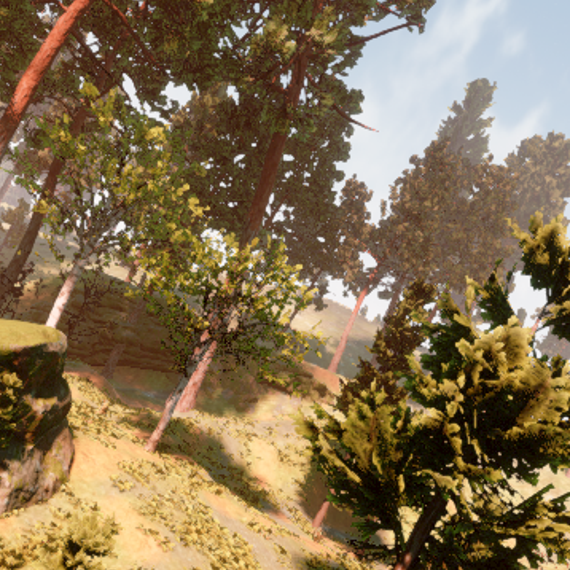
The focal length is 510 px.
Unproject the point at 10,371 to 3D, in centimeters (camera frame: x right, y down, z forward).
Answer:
(-727, 236, 1321)

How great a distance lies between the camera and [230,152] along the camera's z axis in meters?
43.9

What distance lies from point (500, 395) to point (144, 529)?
1122 cm

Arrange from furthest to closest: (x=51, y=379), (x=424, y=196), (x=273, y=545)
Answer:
(x=424, y=196) → (x=273, y=545) → (x=51, y=379)

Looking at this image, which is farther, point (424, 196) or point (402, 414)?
point (424, 196)

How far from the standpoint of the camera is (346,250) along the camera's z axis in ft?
201

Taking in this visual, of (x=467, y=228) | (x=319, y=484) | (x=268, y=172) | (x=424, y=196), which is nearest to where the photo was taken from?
(x=319, y=484)

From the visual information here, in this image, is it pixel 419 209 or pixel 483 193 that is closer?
pixel 419 209

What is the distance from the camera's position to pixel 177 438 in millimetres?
26613

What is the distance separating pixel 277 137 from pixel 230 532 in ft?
88.6

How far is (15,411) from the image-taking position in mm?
13063

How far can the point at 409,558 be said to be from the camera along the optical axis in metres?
11.5

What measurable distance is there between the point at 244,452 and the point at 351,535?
876cm

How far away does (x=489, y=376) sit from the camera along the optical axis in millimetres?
11034

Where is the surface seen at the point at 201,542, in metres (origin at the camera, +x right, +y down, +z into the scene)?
(-2.80, 8.65, 15.94)

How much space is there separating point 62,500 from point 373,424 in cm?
1008

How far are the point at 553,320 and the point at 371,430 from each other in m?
5.58

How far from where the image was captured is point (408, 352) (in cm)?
2970

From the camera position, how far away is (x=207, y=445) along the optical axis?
99.6ft

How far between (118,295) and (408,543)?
125 feet

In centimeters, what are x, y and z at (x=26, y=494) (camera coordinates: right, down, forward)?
(-730, 594, 1355)

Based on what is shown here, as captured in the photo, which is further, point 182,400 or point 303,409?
point 303,409

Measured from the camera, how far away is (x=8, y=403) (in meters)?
13.3
